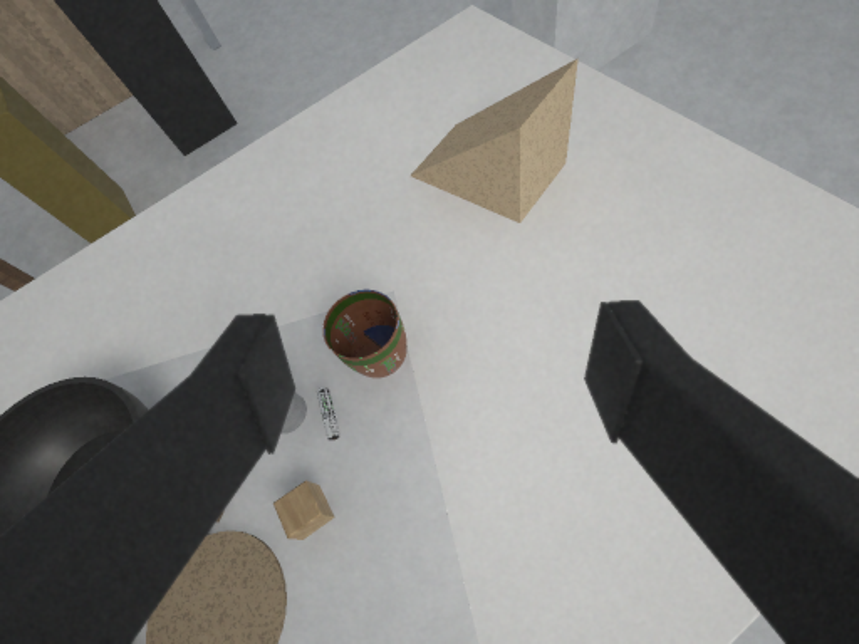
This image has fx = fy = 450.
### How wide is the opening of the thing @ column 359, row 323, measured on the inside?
0.058 metres

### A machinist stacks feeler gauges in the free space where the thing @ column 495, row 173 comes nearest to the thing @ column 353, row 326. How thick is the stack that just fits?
0.150 metres

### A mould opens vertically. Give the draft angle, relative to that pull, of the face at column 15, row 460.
26°

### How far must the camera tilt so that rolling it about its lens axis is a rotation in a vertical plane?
61°

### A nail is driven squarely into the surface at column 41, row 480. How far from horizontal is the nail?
48°

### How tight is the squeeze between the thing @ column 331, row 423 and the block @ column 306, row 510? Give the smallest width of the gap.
0.034 metres

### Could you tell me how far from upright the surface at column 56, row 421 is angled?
27°

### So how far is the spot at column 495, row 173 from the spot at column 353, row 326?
0.184 metres

